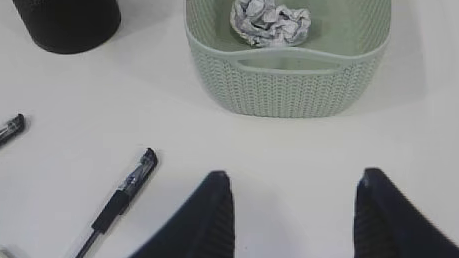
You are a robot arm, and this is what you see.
Query: In the direction the gripper is pointing, how far off is the basket at (286, 75)?
Result: 20.8 cm
